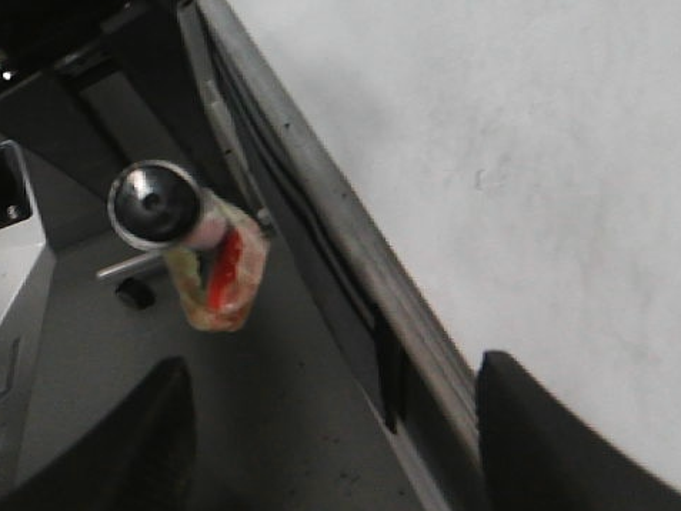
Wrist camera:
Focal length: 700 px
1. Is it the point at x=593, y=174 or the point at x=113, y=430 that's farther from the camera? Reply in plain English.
The point at x=593, y=174.
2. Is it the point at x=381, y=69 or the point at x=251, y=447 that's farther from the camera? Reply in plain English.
The point at x=251, y=447.
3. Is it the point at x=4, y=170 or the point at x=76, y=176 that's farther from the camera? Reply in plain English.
The point at x=4, y=170.
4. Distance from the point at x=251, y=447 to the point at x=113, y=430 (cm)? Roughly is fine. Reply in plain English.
Best guess: 123 cm.
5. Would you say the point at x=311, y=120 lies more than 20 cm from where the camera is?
yes
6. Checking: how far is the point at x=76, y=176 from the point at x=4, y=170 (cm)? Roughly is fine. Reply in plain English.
Roughly 32 cm.
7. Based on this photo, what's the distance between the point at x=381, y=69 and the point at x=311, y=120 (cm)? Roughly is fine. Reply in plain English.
About 5 cm, straight-line.
